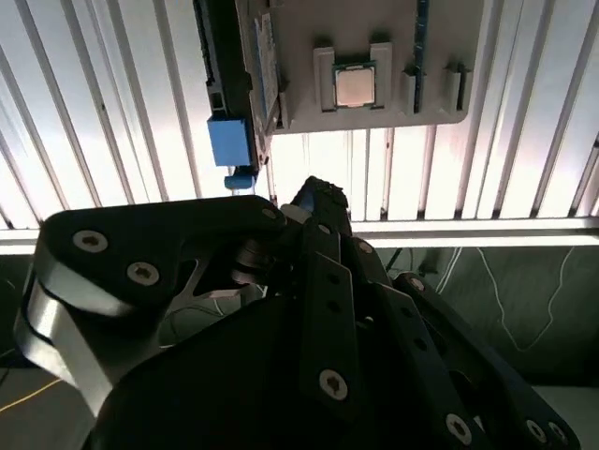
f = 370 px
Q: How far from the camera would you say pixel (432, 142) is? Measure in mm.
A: around 363 mm
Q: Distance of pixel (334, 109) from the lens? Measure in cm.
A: around 33.2 cm
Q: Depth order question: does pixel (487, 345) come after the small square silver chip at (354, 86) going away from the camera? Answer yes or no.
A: no
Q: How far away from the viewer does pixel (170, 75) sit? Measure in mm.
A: around 342 mm
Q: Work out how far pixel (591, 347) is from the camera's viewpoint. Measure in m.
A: around 1.643 m
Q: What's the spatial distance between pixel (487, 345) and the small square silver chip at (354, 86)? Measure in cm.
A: around 26.4 cm
